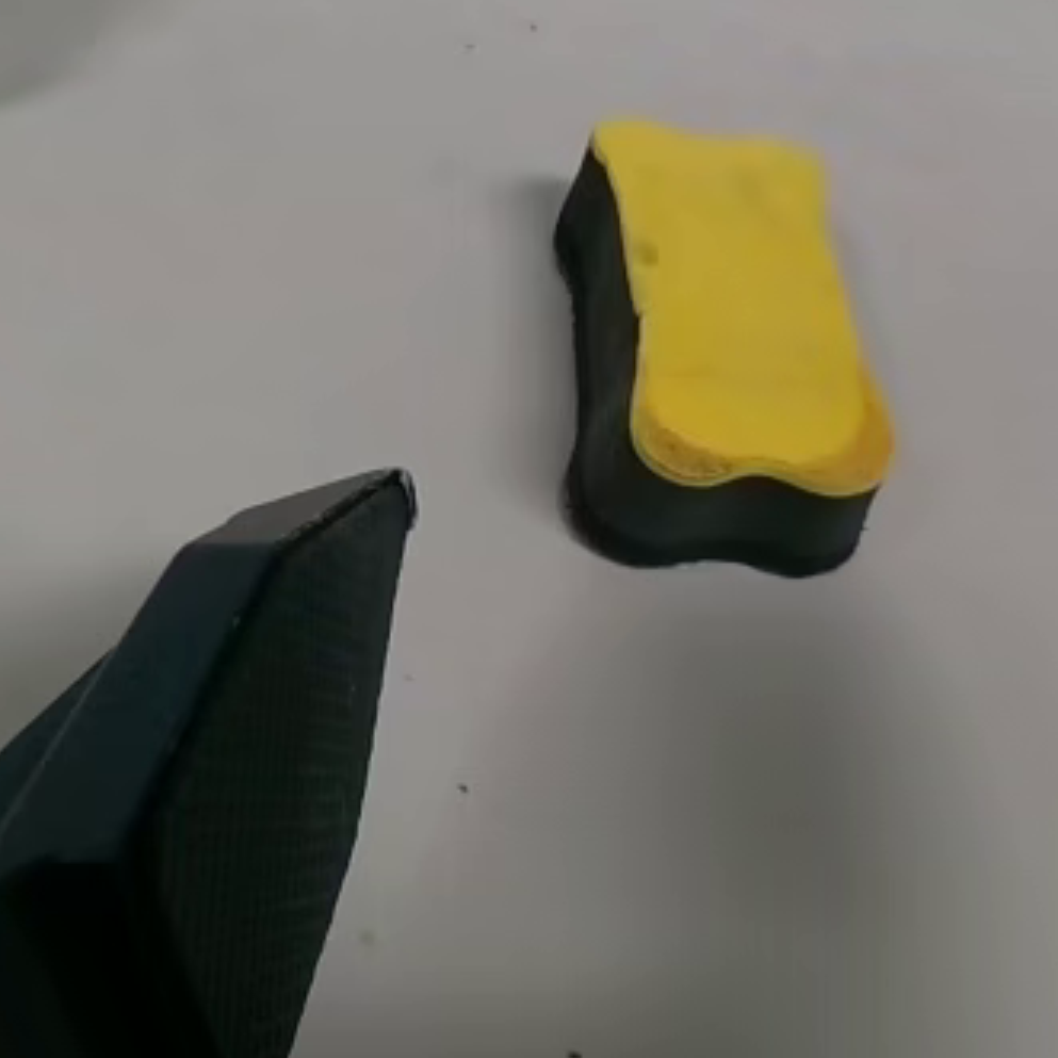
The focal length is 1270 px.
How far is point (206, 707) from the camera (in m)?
0.06
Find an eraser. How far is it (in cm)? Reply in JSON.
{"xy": [733, 436], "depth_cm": 14.0}
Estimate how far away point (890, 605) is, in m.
0.16
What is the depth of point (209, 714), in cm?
6.4
